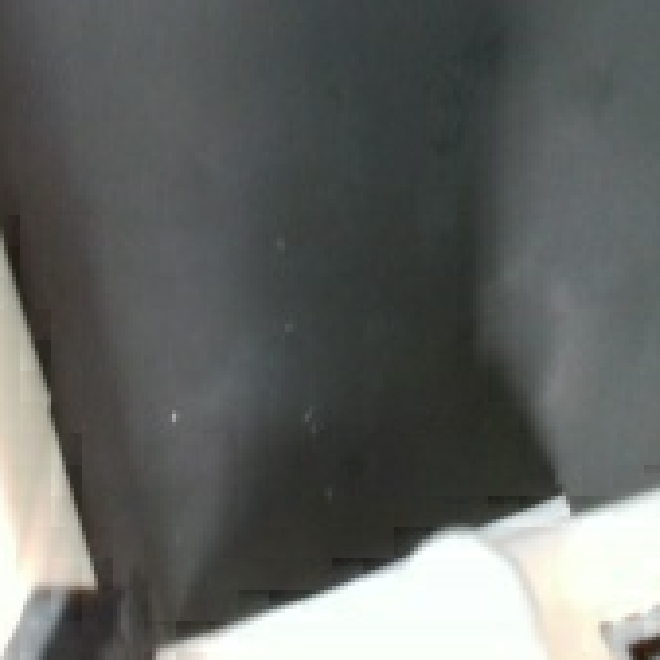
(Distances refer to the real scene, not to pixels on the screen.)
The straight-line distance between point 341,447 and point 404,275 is 1.2 inches.
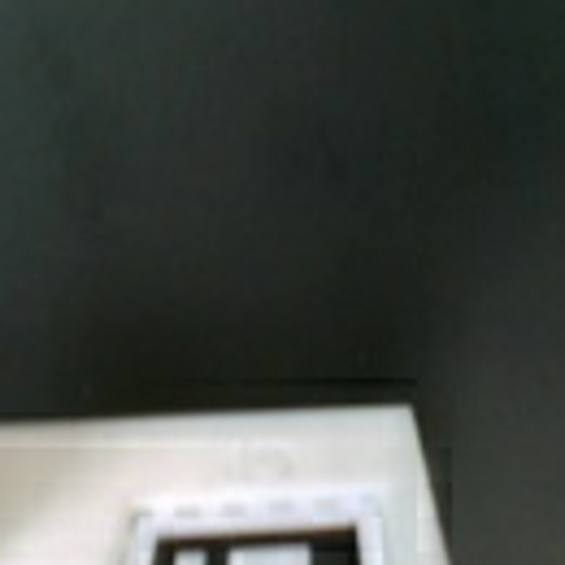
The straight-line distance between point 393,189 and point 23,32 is 2.0 inches.
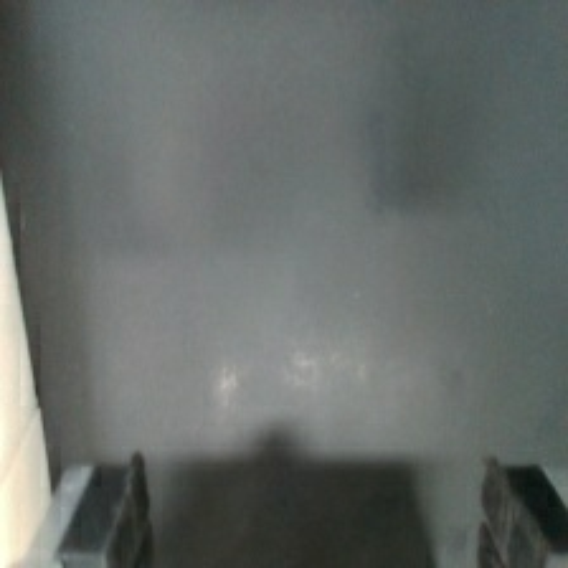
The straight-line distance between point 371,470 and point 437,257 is 1.7 inches.
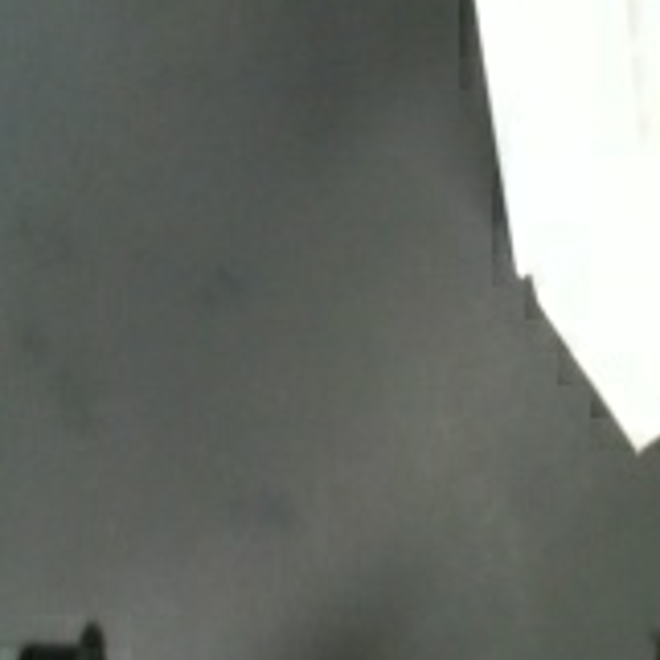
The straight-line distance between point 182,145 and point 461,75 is 2.1 inches.
